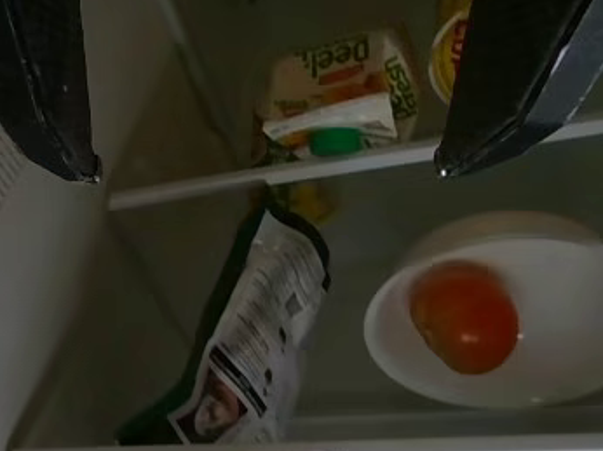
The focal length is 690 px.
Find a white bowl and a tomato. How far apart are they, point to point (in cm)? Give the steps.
White bowl: at (595, 309), depth ≈ 40.9 cm
Tomato: at (462, 309), depth ≈ 41.1 cm
Difference in the image plane ≈ 8.0 cm
Depth difference = 41.1 - 40.9 = 0.2 cm
Straight-line distance = sqrt(difference in the image plane^2 + depth difference^2) = sqrt(8.0^2 + 0.2^2) = 8.0 cm
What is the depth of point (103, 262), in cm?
46.0
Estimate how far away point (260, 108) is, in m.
0.433
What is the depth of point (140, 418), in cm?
33.0
